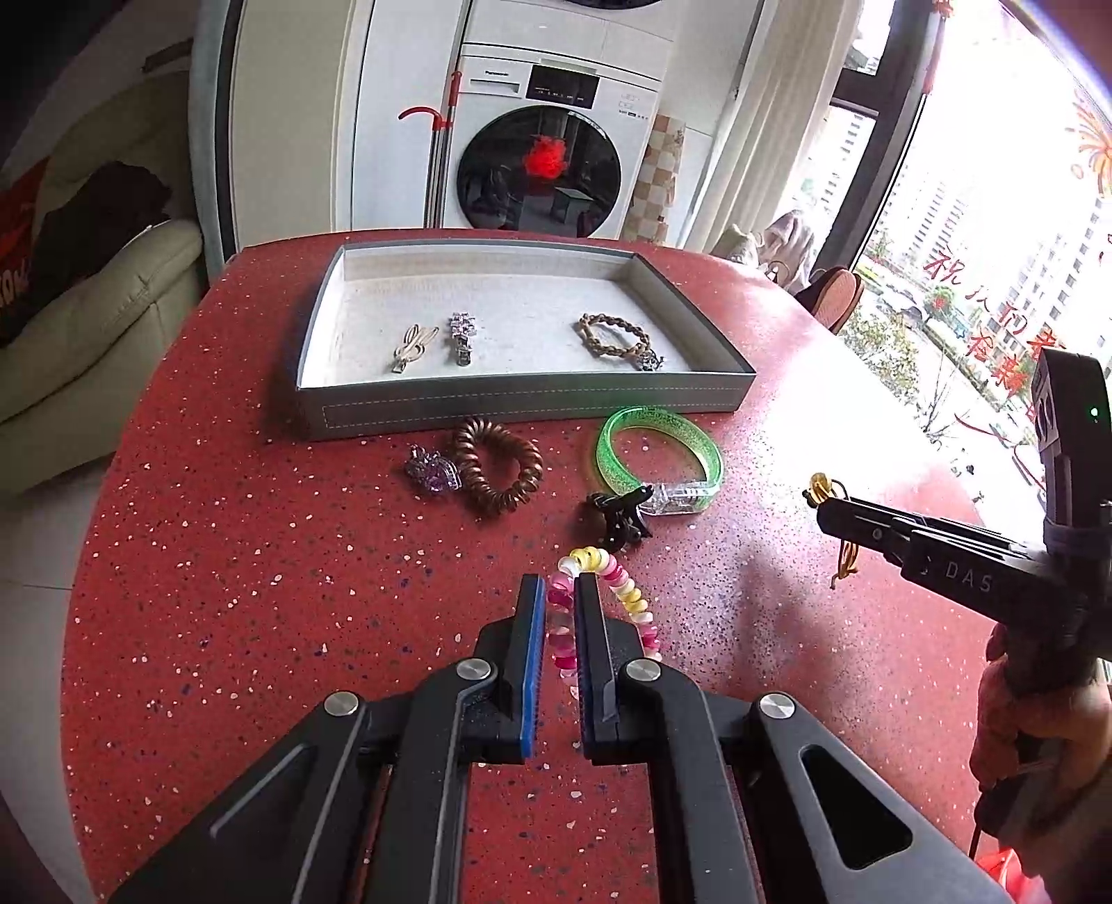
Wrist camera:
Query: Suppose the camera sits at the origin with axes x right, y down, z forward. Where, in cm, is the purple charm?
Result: (-5.9, -0.2, 19.7)
